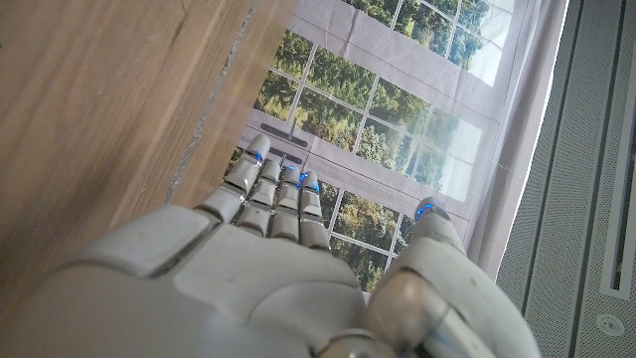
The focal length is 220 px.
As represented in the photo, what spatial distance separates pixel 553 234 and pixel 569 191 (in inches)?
8.85

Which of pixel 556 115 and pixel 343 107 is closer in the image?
pixel 343 107

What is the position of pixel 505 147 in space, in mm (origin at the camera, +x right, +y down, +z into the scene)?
(611, -121, 741)

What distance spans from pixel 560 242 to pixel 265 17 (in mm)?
1568

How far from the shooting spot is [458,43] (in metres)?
0.722

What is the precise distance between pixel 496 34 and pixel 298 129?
0.756m

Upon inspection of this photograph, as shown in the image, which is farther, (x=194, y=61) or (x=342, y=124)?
(x=342, y=124)

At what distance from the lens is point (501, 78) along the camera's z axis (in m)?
0.752

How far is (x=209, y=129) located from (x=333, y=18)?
0.514 meters

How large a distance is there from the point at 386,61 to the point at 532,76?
55.4 cm

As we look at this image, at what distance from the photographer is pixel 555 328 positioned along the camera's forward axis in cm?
101.8

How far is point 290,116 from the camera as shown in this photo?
59.0 centimetres

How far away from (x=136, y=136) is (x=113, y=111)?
35 mm

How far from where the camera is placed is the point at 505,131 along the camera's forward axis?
74.7 cm

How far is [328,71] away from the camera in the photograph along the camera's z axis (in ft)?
2.040

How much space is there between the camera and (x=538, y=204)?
4.081ft

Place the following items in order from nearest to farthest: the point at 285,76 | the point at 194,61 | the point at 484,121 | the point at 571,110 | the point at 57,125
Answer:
the point at 57,125 < the point at 194,61 < the point at 285,76 < the point at 484,121 < the point at 571,110

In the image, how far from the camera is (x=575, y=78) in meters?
1.326

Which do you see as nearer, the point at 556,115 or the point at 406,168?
the point at 406,168

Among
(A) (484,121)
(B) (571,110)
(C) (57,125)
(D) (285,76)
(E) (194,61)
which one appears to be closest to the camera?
(C) (57,125)

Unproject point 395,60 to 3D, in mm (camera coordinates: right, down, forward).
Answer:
(220, -352, 669)

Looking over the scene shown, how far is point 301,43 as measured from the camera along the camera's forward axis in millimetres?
608

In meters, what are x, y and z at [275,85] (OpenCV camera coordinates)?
(-0.121, -0.247, 0.585)
